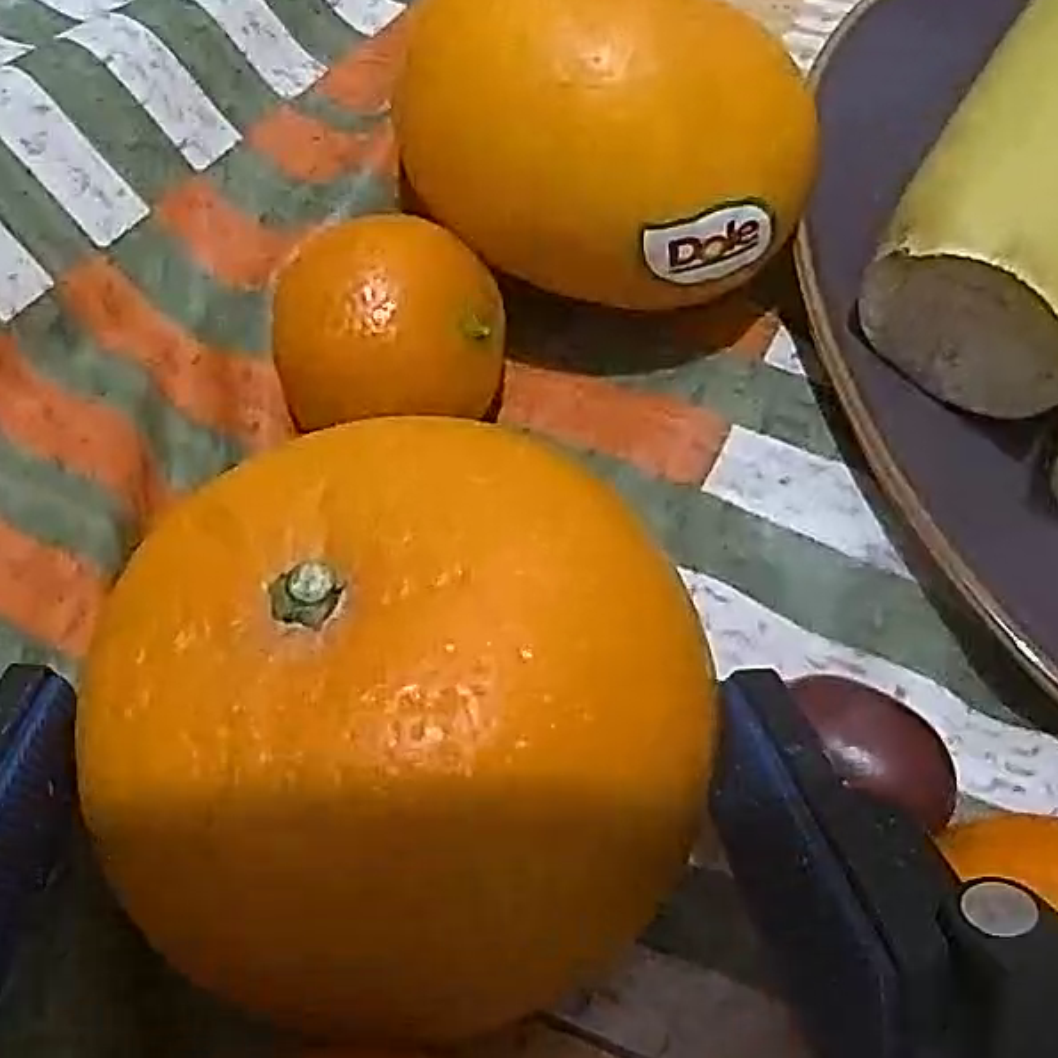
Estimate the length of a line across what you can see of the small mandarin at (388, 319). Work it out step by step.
Real size ≈ 3.1 cm
Edges: (271, 328), (504, 311)
Size in pixels = sqrt((504 - 271)^2 + (328 - 311)^2) = 234 px
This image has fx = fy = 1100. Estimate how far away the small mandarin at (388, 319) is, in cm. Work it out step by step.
Depth = focal length * real size / size in pixels = 1100 * 3.1 / 234 = 14.6 cm
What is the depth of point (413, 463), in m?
0.10
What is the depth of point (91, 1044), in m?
0.10
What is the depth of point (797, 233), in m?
0.16
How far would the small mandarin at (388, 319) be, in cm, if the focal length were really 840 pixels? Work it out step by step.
Depth = focal length * real size / size in pixels = 840 * 3.1 / 234 = 11.1 cm
